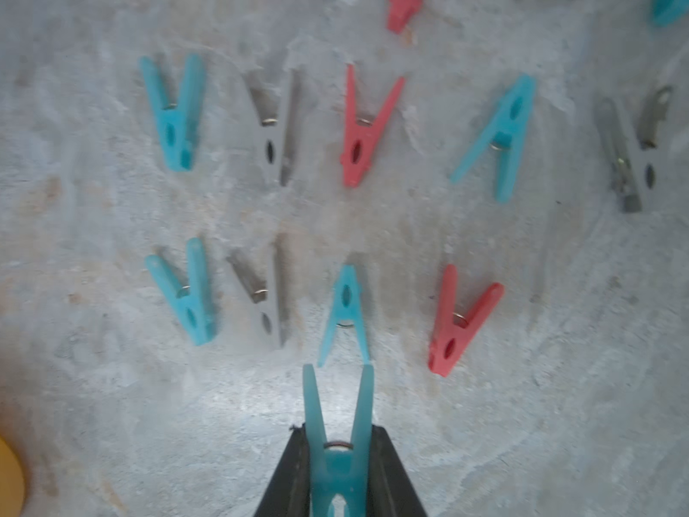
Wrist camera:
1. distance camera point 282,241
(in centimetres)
Approx. 16.8 cm
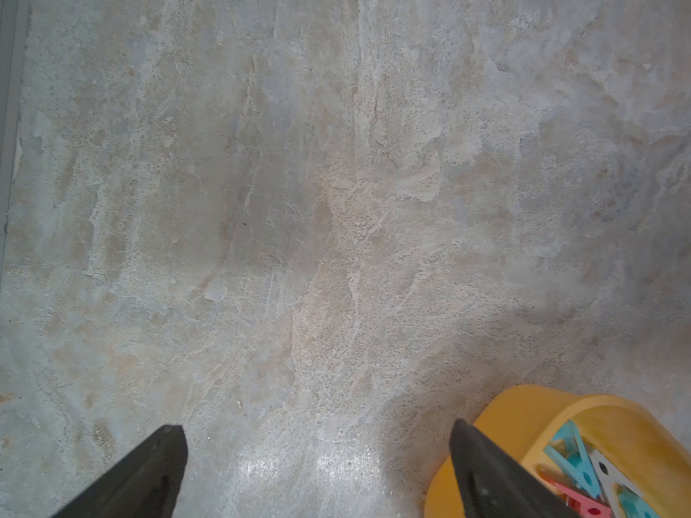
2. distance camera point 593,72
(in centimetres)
Approx. 27.5 cm
